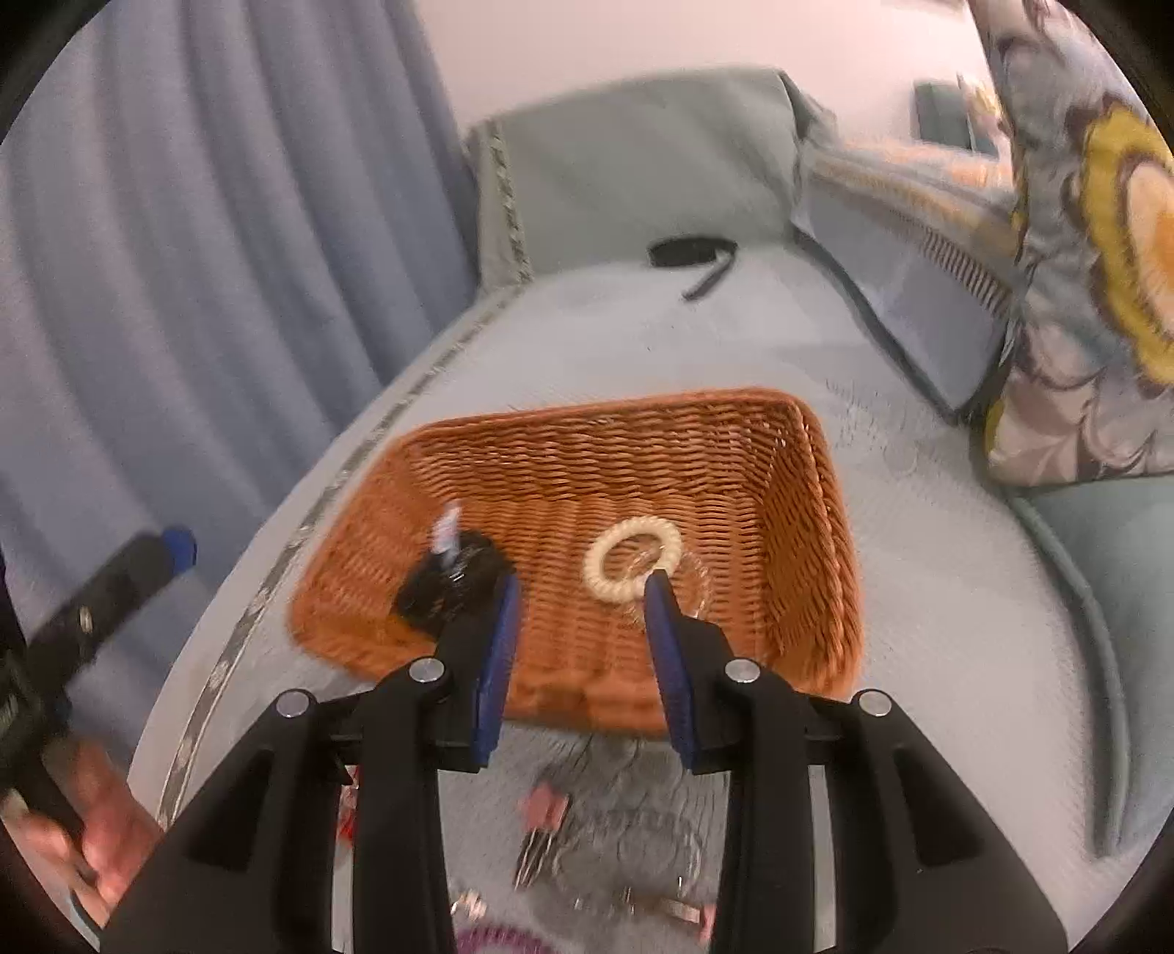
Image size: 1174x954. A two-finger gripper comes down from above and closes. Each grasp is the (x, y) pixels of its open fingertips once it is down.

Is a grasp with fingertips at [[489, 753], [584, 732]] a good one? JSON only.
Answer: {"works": false, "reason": "misses"}

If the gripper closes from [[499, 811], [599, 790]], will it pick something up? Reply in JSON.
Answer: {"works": true}

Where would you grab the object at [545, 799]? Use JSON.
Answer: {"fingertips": [[508, 808], [595, 810]]}

